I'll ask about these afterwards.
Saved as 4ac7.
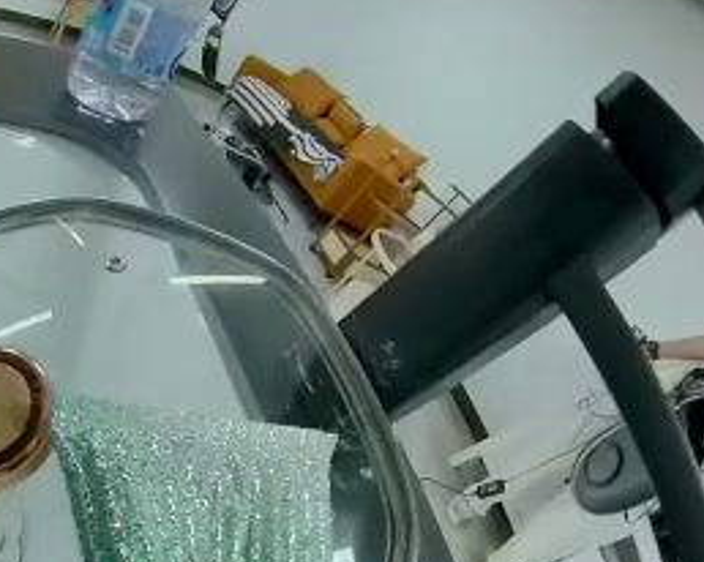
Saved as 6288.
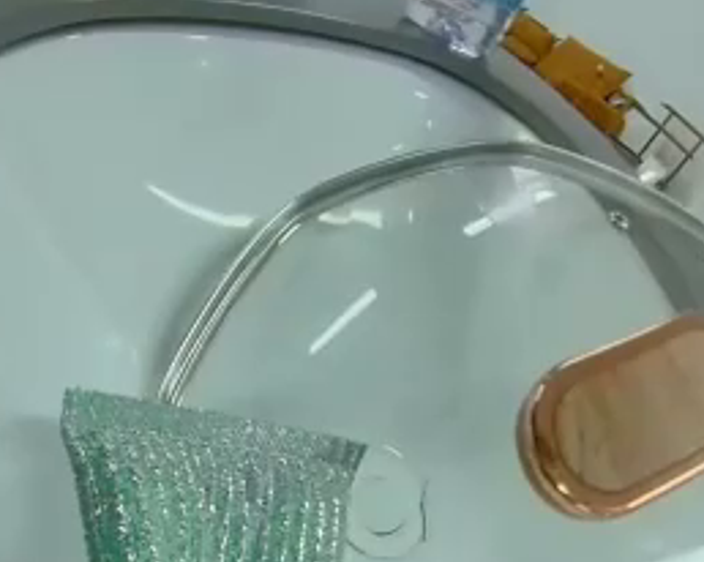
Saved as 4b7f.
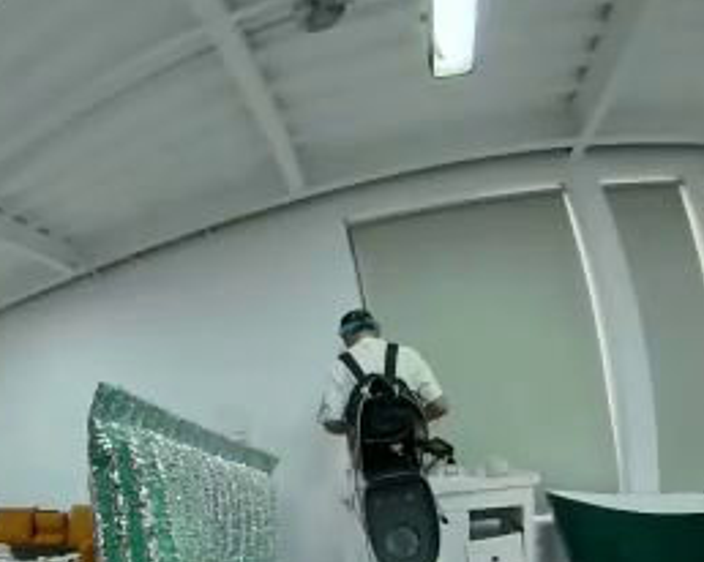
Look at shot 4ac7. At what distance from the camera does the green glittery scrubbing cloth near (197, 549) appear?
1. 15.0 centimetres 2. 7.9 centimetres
2. 7.9 centimetres
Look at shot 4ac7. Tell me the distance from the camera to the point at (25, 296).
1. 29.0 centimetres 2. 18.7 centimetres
2. 18.7 centimetres
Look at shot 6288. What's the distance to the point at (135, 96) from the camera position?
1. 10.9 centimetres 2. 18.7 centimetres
2. 18.7 centimetres
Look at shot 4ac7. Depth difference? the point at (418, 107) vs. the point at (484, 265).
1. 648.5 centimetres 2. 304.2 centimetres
2. 304.2 centimetres
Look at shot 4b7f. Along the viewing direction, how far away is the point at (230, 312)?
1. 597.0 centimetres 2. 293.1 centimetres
2. 293.1 centimetres
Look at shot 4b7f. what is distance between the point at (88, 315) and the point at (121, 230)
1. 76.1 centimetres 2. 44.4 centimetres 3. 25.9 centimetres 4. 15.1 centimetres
1. 76.1 centimetres
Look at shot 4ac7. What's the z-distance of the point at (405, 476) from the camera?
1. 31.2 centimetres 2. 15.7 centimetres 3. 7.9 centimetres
2. 15.7 centimetres
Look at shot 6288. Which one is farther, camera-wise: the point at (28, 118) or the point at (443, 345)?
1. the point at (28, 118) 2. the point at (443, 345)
2. the point at (443, 345)
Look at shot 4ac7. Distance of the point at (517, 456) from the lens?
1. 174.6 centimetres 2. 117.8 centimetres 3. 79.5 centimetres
1. 174.6 centimetres
